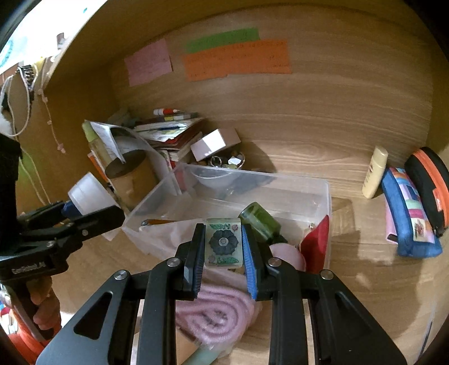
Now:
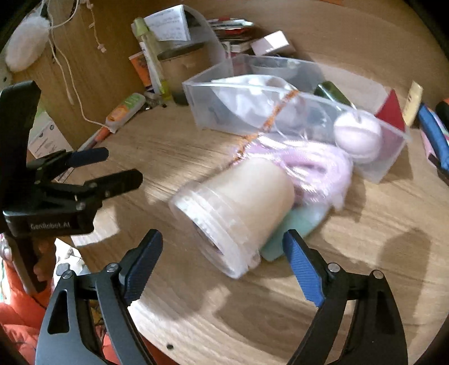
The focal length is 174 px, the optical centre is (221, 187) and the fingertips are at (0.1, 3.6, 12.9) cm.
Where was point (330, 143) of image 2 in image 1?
[241, 289]
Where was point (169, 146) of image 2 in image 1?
[124, 267]
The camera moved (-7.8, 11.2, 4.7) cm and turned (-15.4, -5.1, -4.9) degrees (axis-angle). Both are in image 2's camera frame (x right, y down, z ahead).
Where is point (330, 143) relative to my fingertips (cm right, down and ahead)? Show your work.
In image 1: (241, 289)
Lens distortion: too large to triangulate
Estimated depth ~ 14.7 cm
Right of the camera ~ 11.0 cm
Down from the camera ~ -4.5 cm
Offset = (right, down, depth) - fingertips = (11.0, -4.5, 14.7) - (0.1, 3.6, 12.9) = (10.9, -8.1, 1.8) cm
Would the fingertips close on that exact spot? no
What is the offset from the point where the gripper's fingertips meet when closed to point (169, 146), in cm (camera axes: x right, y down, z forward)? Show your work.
In image 1: (124, 267)
Lens distortion: too large to triangulate
Estimated depth ~ 23.6 cm
Right of the camera ~ -7.4 cm
Down from the camera ~ -5.9 cm
Offset = (right, down, depth) - fingertips = (-7.4, -5.9, 23.6) - (0.1, 3.6, 12.9) = (-7.5, -9.5, 10.7) cm
Would the fingertips close on that exact spot? no
